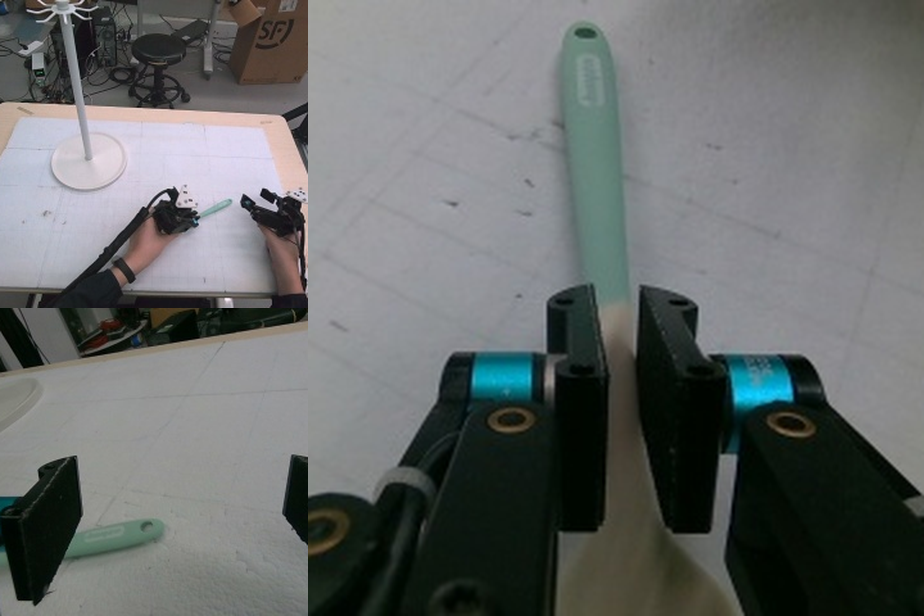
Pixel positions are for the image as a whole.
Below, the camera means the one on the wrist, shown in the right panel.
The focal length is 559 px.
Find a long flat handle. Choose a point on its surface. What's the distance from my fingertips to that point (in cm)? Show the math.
Where the fingertips would meet: at (609, 345), depth ≈ 11.4 cm
Long flat handle: at (596, 168), depth ≈ 13.6 cm
Forward = object depth - fingertip depth = 13.6 - 11.4 = 2.2 cm
Right of the fingertips ≈ -0.1 cm
Down from the fingertips ≈ -4.2 cm
Straight-line distance = √(forward² + right² + down²) = √(2.2² + (-0.1)² + (-4.2)²) = 4.7 cm
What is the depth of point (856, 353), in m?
0.125
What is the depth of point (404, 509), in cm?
6.1
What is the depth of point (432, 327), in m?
0.125
